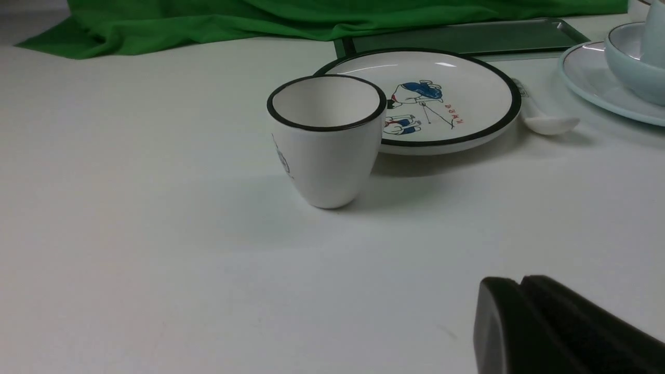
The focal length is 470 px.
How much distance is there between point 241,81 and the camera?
493mm

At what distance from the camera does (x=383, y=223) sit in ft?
1.055

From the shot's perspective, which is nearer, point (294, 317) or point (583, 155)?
point (294, 317)

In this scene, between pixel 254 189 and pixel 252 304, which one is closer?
pixel 252 304

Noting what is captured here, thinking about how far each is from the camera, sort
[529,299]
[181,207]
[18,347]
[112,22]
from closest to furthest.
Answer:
[529,299], [18,347], [181,207], [112,22]

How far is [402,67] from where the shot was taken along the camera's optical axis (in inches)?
19.12

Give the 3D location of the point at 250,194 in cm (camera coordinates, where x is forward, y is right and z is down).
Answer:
(34.8, -6.2, 0.1)

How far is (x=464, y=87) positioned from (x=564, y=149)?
0.370 ft

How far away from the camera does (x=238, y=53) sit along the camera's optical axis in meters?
0.549

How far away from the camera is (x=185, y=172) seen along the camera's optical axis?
14.56 inches

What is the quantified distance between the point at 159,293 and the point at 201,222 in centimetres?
6.2

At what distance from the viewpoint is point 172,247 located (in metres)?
0.307

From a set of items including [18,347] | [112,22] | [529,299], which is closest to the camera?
[529,299]

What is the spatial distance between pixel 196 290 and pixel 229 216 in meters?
0.065

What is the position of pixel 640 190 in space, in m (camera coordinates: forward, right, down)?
(0.345, 0.224, -0.001)

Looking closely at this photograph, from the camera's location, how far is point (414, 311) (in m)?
0.265

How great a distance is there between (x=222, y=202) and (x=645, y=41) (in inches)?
15.45

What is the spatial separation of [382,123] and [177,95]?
0.265 meters

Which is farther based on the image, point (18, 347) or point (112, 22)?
point (112, 22)

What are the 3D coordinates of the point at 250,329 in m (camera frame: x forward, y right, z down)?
(0.258, -0.046, 0.075)

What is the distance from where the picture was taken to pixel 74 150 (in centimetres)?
39.7

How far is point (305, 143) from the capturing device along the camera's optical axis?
0.276 m

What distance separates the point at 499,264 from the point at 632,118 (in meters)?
0.205
